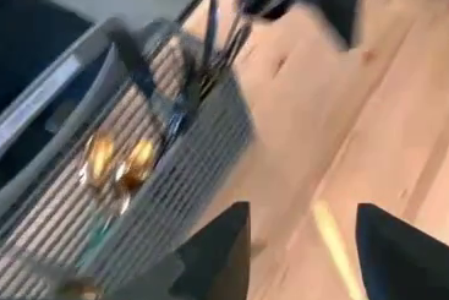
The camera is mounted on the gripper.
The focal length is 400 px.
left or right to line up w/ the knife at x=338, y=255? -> right
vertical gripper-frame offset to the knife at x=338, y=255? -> 18.9 cm down
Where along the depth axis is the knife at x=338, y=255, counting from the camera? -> around 41.0 cm
